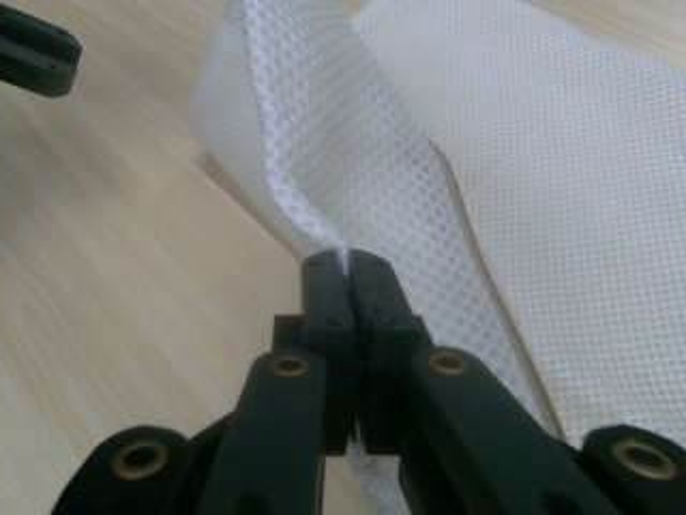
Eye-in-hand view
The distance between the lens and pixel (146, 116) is 30 cm.
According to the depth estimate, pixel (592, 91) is 27 cm from the camera.
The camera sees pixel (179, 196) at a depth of 27 cm.
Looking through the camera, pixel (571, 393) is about 21 cm away.
